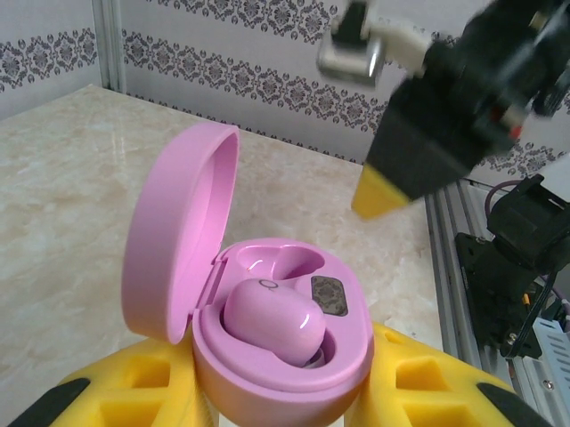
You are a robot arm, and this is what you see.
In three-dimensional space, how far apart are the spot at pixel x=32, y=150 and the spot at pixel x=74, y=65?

It's about 26.8 cm.

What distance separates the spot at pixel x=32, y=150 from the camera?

Maybe 51.4 cm.

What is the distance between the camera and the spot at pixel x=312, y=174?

About 61.0 cm.

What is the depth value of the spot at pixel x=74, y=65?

I'd estimate 68.6 cm.

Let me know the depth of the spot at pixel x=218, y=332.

Estimated at 6.9 cm.

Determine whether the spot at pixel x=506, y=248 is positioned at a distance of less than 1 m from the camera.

Yep

